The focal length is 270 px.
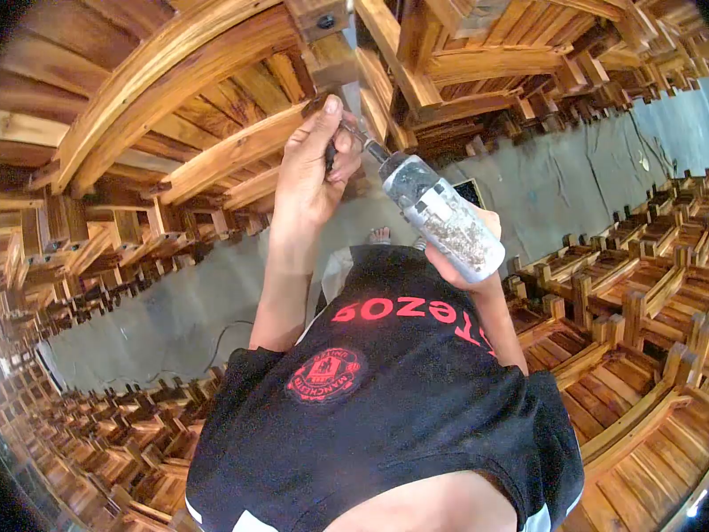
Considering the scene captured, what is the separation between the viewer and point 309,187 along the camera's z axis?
244 mm

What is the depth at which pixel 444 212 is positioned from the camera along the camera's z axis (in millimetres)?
201

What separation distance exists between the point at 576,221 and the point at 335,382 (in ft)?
5.833

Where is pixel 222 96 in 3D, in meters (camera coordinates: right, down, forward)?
(-0.207, -0.260, 0.326)

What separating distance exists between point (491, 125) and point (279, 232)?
136.5cm

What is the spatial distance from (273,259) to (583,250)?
62.35 inches

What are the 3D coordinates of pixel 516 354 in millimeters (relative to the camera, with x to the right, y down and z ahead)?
(230, 128, 325)

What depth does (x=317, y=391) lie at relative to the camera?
0.182 meters

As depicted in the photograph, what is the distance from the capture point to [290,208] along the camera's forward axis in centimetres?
25.2

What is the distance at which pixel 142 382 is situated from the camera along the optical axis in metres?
1.494

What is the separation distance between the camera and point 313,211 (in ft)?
0.845

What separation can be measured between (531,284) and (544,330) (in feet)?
1.114

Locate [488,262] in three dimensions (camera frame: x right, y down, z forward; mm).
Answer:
(110, -2, 205)

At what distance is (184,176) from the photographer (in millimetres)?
477

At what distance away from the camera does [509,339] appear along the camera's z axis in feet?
1.019

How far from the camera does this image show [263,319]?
328 millimetres
